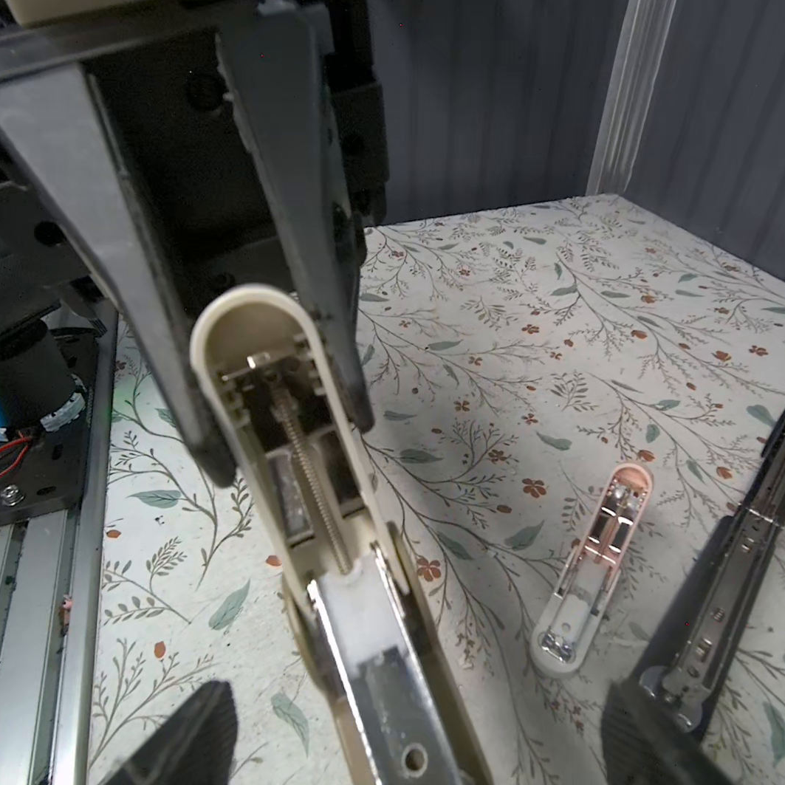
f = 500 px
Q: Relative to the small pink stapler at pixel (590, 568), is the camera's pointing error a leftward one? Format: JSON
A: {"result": "yes"}
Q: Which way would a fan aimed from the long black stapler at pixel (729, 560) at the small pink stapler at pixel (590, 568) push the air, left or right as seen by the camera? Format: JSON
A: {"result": "left"}
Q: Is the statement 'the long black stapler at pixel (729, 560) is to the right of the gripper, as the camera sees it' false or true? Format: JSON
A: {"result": "true"}
